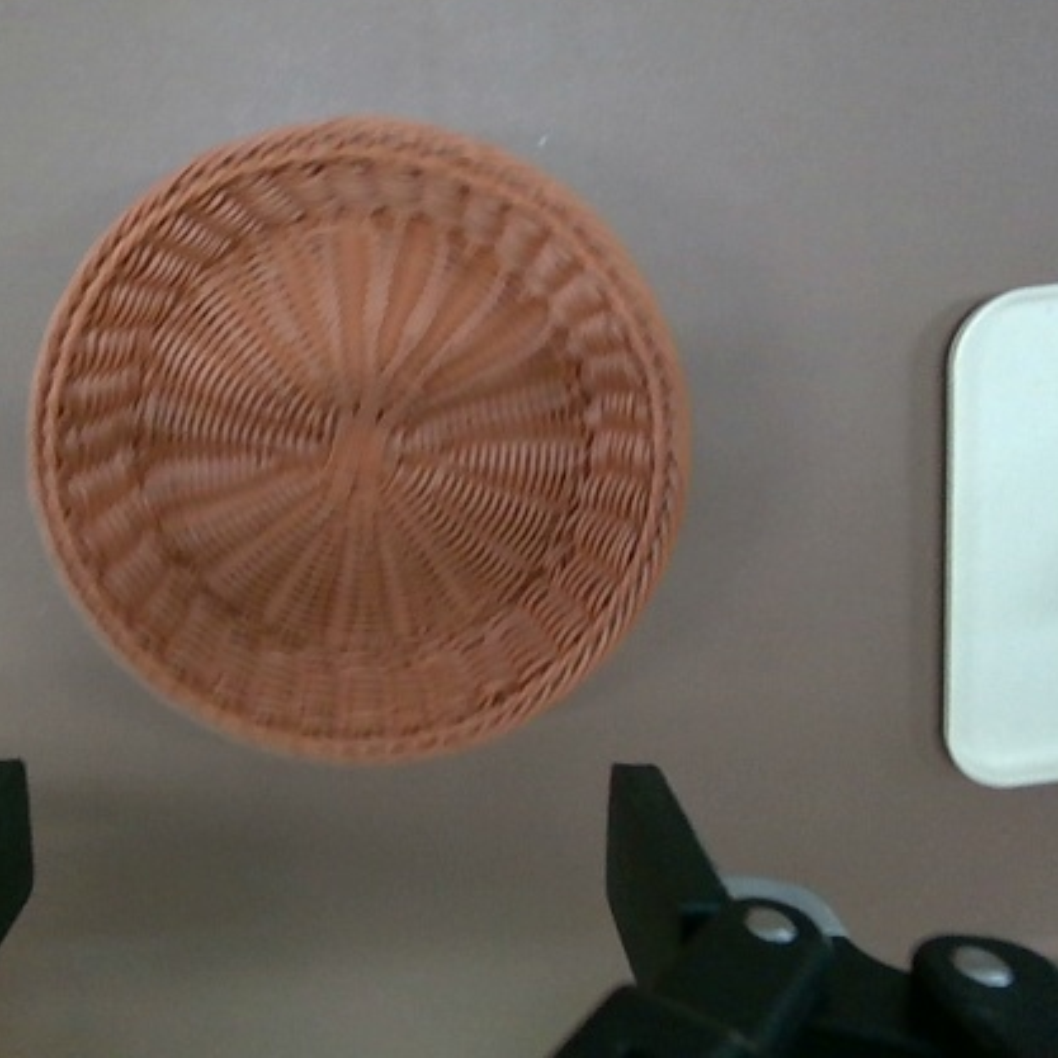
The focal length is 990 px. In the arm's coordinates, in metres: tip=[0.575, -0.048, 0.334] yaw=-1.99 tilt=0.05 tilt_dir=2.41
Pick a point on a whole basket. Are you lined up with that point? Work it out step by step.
Whole basket: at (356, 440)
Spot straight below the gripper: (381, 429)
Offset right in the image ≈ -0.012 m
Offset up in the image ≈ -0.005 m
Image right, in the arm's axes = (cos(yaw), sin(yaw)) = (cos(-1.99), sin(-1.99)) = (-0.407, -0.913)
Image up, in the arm's axes = (-sin(yaw), cos(yaw)) = (0.913, -0.407)
Move = offset right × image right + offset up × image up = -0.012 × (-0.407, -0.913) + (-0.005) × (0.913, -0.407) = (0.000, 0.013) m
Goal = tip + move = (0.575, -0.048) + (0.000, 0.013) = (0.575, -0.035) m
Length of the move = √(0.000² + 0.013²) = 0.013 m
Lined up (within 0.02 m)? 0.013 < 0.02, so yes
